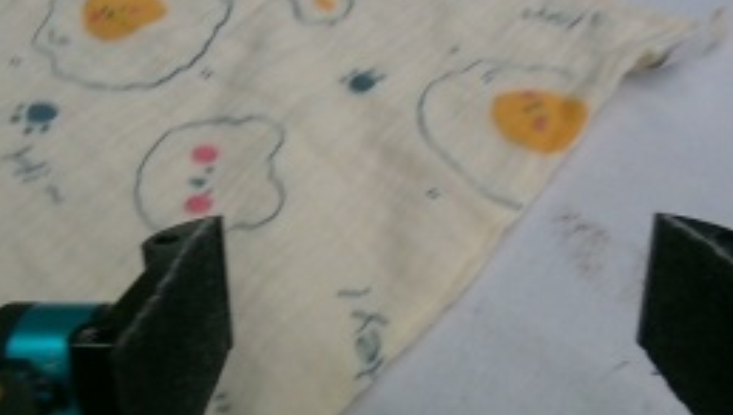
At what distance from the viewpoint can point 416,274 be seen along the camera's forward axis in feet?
0.576

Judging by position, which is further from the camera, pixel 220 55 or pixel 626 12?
pixel 626 12

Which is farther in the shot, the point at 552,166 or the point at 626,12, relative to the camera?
the point at 626,12

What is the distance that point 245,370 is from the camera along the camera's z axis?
0.154m

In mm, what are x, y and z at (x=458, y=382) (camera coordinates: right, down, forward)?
(23, 44, 154)

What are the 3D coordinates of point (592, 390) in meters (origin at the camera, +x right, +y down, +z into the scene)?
(0.057, 0.046, 0.154)

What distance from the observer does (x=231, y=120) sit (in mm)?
216

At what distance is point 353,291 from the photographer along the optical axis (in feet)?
0.561

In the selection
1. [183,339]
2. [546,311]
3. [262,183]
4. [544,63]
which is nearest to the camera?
[183,339]

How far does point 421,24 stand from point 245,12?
0.242 ft

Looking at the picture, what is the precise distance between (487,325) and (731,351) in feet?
0.286

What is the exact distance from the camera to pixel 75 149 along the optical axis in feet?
0.670

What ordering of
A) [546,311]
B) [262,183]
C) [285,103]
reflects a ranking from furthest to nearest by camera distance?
[285,103] > [262,183] > [546,311]

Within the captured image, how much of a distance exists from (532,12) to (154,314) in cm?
23.9

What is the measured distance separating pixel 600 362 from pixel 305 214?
3.68 inches

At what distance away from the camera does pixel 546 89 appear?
23.5 centimetres

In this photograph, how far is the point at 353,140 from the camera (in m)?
0.212

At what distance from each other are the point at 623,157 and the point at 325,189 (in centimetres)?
10.3

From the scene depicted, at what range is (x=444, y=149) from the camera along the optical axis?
21.1 centimetres

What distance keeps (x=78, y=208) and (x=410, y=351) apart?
0.357 ft

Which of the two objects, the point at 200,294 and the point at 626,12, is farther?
the point at 626,12

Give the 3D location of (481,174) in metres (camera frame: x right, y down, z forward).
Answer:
(0.038, -0.011, 0.203)

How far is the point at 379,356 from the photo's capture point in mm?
158
